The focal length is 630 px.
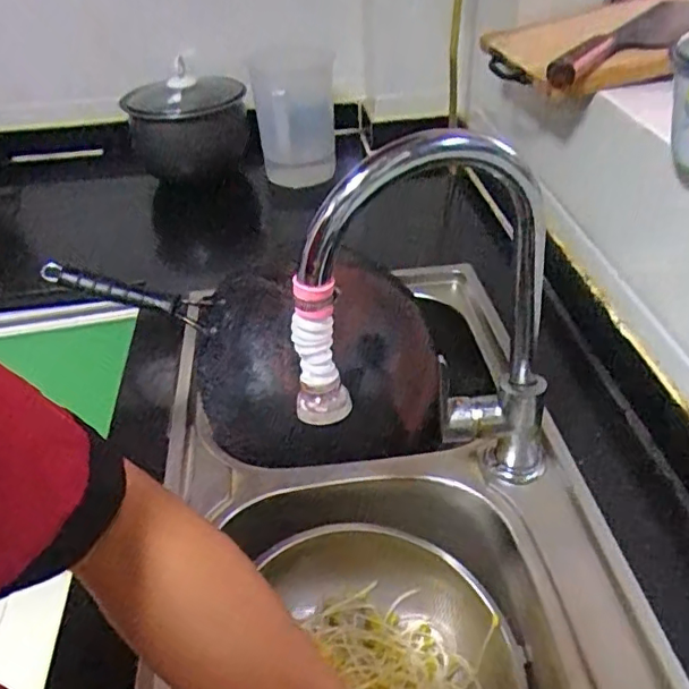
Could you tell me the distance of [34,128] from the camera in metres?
1.28

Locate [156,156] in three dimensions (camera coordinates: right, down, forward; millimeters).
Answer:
(-365, -365, 1232)

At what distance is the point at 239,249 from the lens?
126.2cm

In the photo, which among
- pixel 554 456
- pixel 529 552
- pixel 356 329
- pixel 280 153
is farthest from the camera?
pixel 280 153

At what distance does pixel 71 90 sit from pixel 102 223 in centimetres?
26.6

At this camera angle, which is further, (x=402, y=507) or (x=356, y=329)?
(x=356, y=329)

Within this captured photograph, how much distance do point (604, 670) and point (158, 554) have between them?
380mm

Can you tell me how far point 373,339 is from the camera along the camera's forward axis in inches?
29.44

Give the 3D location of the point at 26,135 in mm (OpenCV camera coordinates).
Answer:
(-660, -434, 1315)

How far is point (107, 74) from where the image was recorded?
1195 mm

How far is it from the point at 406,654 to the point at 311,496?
0.594 feet

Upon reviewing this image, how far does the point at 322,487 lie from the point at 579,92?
0.57 meters

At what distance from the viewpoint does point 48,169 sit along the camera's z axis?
134.2 cm

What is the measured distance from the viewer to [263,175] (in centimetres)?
123.3

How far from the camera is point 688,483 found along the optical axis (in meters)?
0.61

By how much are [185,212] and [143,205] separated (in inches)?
4.01

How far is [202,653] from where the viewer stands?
313 mm

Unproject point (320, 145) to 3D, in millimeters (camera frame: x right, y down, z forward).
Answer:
(-46, -375, 1195)

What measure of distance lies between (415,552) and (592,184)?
1.812 feet

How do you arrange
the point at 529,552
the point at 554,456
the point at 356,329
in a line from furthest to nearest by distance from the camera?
the point at 356,329
the point at 554,456
the point at 529,552

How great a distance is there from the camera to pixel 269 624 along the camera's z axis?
1.016ft

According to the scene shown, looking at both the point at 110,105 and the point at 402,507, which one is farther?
the point at 110,105

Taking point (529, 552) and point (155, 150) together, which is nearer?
point (529, 552)
